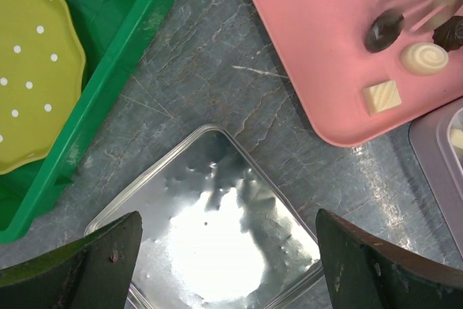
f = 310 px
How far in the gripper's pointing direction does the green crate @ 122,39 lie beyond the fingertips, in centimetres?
~15.2 cm
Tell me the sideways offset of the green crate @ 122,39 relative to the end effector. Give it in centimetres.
8.2 cm to the left
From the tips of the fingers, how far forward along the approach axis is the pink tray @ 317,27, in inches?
~8.0 in
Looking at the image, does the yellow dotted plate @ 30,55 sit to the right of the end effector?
No
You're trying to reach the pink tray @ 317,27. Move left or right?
Right
